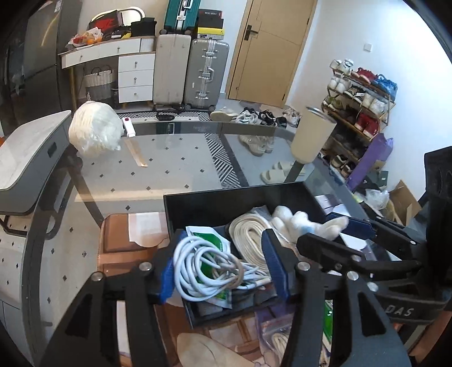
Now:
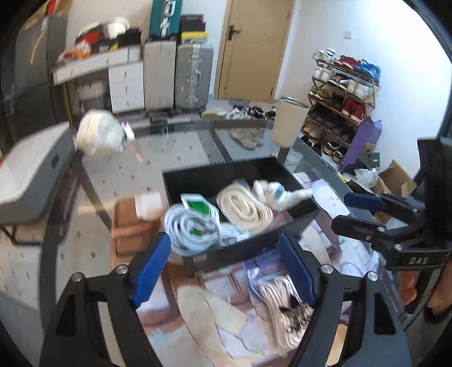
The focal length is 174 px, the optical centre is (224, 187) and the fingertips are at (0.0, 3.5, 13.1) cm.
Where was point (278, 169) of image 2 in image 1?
[304, 196]
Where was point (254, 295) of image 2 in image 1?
[264, 344]
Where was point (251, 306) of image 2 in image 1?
[259, 356]
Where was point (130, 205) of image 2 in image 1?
[123, 223]
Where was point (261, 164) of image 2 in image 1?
[284, 189]
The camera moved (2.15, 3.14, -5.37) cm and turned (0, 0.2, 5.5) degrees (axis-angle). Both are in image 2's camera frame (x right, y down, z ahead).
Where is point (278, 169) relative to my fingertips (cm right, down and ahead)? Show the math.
Match in image 1: (304, 196)
Lens distortion: too large to triangulate
Depth ~ 25.8 cm
Right of the camera ~ 8.3 cm
Down from the camera ~ -2.8 cm
Offset = (right, down, depth) - fingertips = (8.3, -2.8, 25.8) - (0.0, 3.5, 13.1) = (8.3, -6.3, 12.7) cm
Would closing now pinch that exact spot? no
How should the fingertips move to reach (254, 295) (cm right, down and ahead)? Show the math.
Match in image 1: (264, 344)
Lens distortion: too large to triangulate
Depth ~ 17.9 cm
Right of the camera ~ 3.6 cm
Down from the camera ~ 13.0 cm
Offset = (right, down, depth) - fingertips = (3.6, 13.0, 17.9) - (0.0, 3.5, 13.1) = (3.6, 9.5, 4.8) cm
Would closing now pinch that exact spot? no
